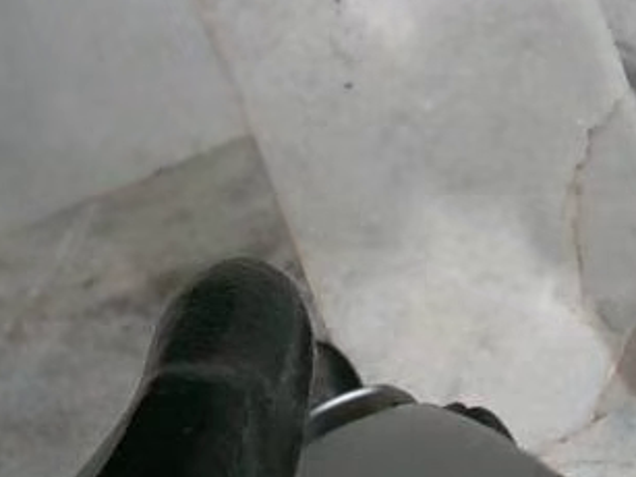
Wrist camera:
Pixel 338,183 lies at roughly 63.5cm from the camera.
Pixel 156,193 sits 63.3cm from the camera.
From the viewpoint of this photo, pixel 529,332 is 63.1cm away.
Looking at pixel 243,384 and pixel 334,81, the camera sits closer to pixel 243,384.
